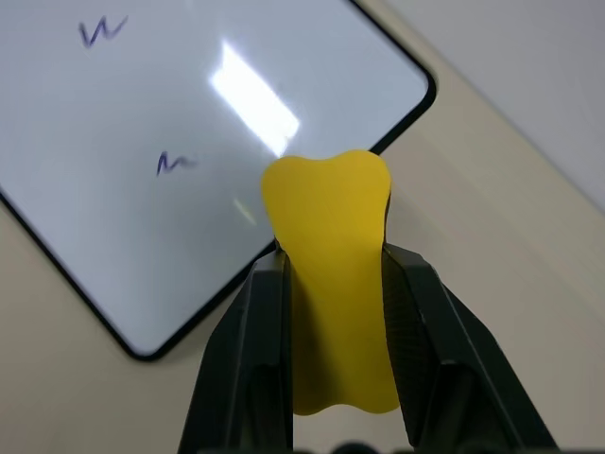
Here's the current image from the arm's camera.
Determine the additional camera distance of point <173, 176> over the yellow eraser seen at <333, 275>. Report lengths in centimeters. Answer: About 8.5 cm
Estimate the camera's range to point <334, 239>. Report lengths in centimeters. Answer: About 9.7 cm
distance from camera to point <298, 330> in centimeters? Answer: About 9.3 cm
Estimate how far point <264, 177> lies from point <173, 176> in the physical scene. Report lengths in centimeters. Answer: About 8.8 cm
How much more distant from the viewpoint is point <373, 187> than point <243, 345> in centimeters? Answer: About 4.1 cm
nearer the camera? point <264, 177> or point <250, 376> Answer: Point <250, 376>
